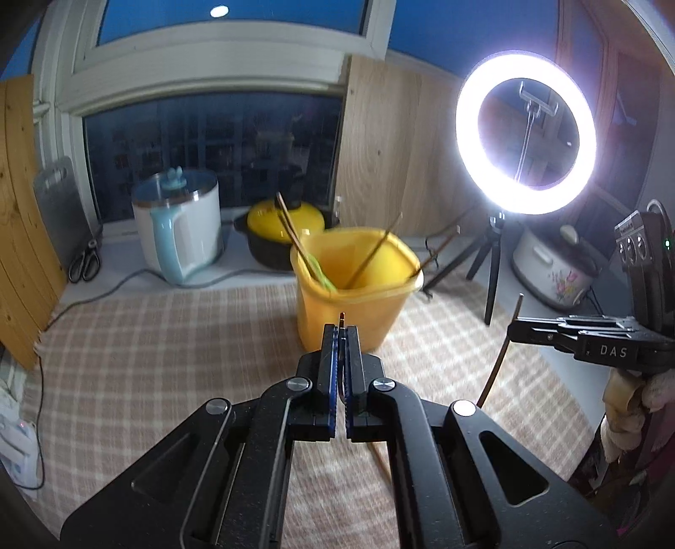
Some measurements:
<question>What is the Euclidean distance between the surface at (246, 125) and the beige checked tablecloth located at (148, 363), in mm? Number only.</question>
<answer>492</answer>
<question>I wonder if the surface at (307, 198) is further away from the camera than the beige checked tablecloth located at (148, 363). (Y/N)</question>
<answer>Y</answer>
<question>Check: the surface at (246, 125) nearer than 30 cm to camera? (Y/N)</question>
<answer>N</answer>
